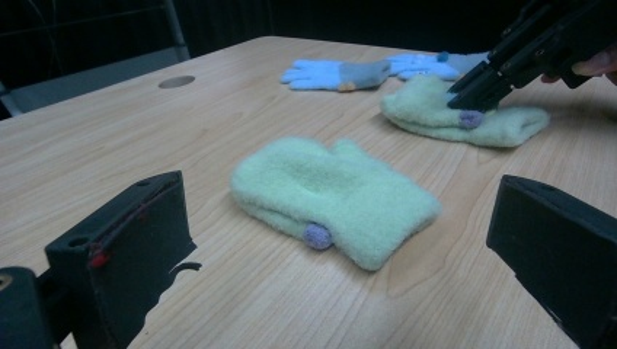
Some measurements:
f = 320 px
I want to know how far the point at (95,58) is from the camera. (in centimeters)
139.9 cm.
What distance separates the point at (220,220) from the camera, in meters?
0.195 m.
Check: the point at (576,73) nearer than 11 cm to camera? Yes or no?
No.
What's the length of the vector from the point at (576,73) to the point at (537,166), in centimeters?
6.5 cm.
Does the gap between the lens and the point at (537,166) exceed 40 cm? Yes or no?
No.
